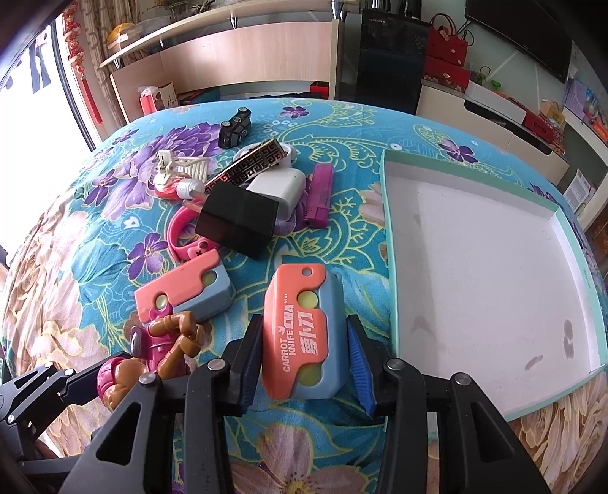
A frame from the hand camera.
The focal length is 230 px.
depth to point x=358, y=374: 84 mm.
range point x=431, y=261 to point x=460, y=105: 1292 mm.
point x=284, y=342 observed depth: 101 mm.
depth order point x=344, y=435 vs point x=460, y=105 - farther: Point x=460, y=105.
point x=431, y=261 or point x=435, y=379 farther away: Point x=431, y=261.
